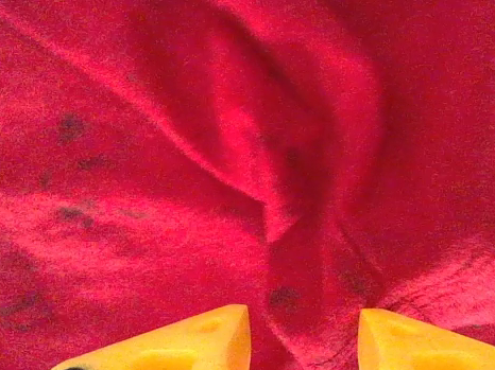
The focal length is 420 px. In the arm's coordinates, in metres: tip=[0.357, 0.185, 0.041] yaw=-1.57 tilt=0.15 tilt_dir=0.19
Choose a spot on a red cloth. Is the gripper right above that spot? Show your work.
Red cloth: at (310, 116)
Where the gripper would land: (307, 279)
Gap right in the image ≈ 0.001 m
Gap up in the image ≈ 0.043 m
Image right, in the arm's axes = (cos(yaw), sin(yaw)) = (cos(-1.57), sin(-1.57)) = (0.001, -1.000)
Image up, in the arm's axes = (-sin(yaw), cos(yaw)) = (1.000, 0.001)
Move = gap right × image right + gap up × image up = 0.001 × (0.001, -1.000) + 0.043 × (1.000, 0.001) = (0.043, -0.001) m
Target = tip + move = (0.357, 0.185) + (0.043, -0.001) = (0.400, 0.184) m
Distance to move = √(0.043² + (-0.001)²) = 0.043 m
Lined up (within 0.02 m)? 0.043 ≥ 0.02, so no
